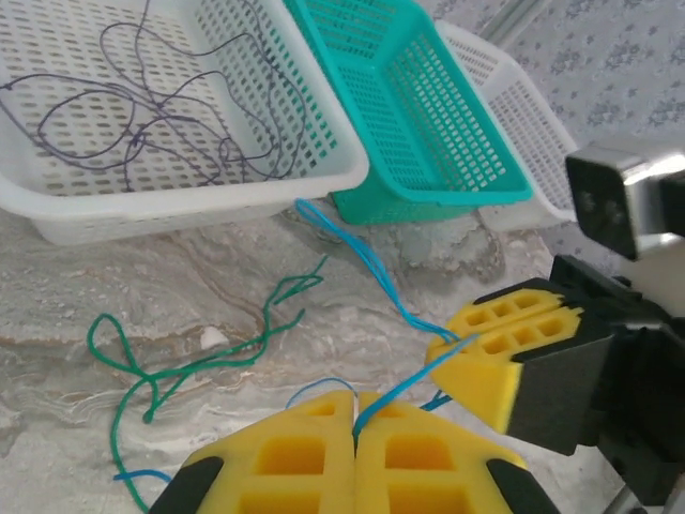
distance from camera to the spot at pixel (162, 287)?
roughly 319 mm

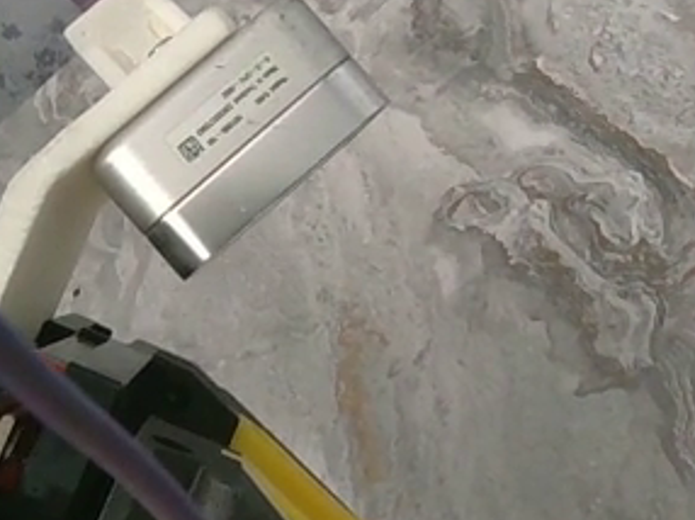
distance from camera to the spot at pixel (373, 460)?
roughly 304 mm

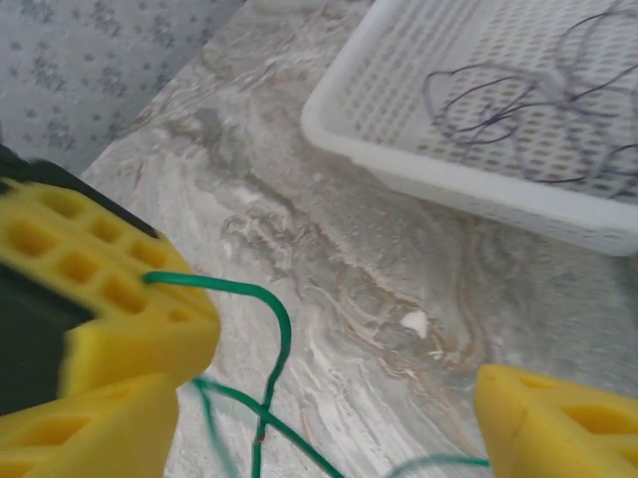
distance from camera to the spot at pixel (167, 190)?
roughly 473 mm

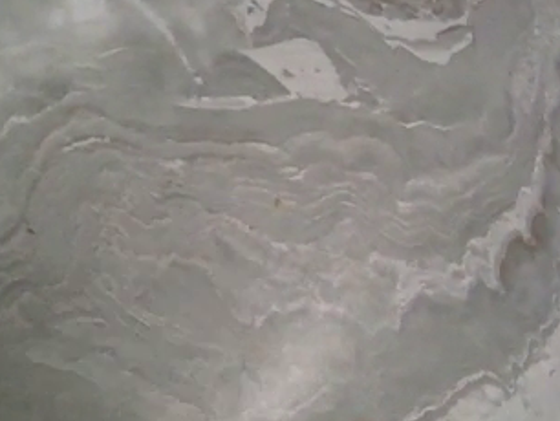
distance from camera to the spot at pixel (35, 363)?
roughly 130 mm

